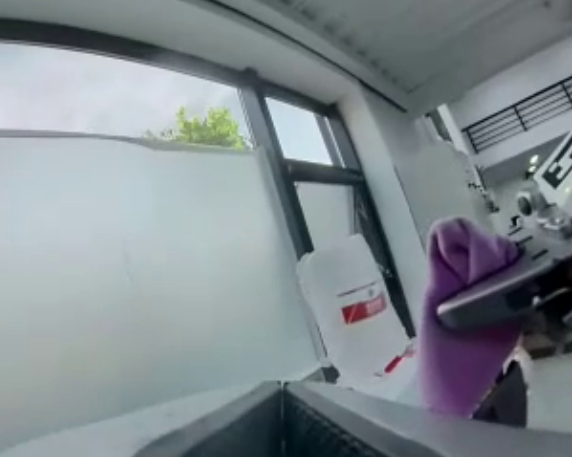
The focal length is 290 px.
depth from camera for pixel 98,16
102.7 centimetres.
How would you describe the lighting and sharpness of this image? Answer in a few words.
Daylit, somewhat soft and blurry
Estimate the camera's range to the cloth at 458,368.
21.9 centimetres.
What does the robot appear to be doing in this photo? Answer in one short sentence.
It appears to be holding up or moving a soft purple cloth with a gripper.
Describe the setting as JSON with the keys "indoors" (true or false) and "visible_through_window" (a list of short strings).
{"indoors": true, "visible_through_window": ["cloudy sky", "green tree"]}
